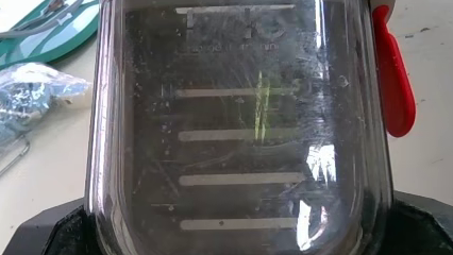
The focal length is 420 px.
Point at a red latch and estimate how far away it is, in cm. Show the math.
Location: (396, 86)
Endpoints: (387, 7), (402, 135)
Size in the image = √((402 - 387)² + (135 - 7)²) = 129 px
True size ≈ 3.2 cm
Distance = focal length × true size / size in the image = 420 × 3.2 / 129 = 10.4 cm
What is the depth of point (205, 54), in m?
0.092
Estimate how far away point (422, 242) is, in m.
0.075
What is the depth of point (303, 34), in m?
0.091
